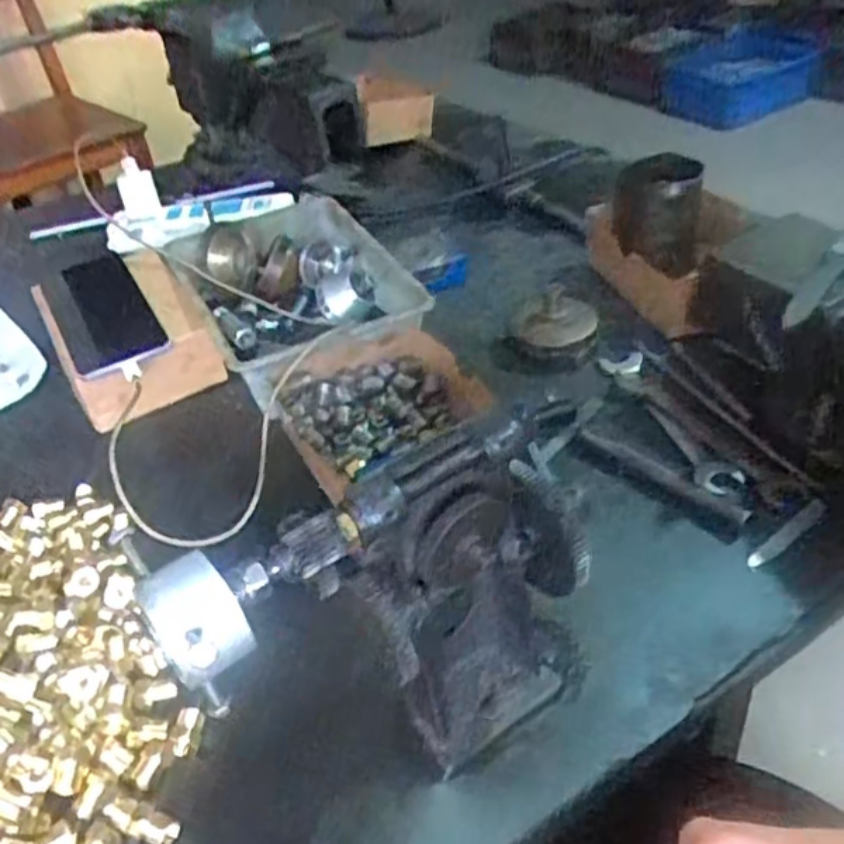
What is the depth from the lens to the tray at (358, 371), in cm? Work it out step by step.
Edges: (294, 448), (450, 350)
Physical span across the view ≈ 14.2 cm
Apparent span = sqrt((450 - 294)^2 + (448 - 350)^2) = 184 px
Focal length ≈ 850 px
Depth = focal length * physical span / apparent span = 850 * 14.2 / 184 = 65.6 cm
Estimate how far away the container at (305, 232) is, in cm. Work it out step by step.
Edges: (169, 249), (433, 304)
Physical span across the view ≈ 23.9 cm
Apparent span = sqrt((433 - 169)^2 + (304 - 249)^2) = 270 px
Depth = focal length * physical span / apparent span = 850 * 23.9 / 270 = 75.2 cm
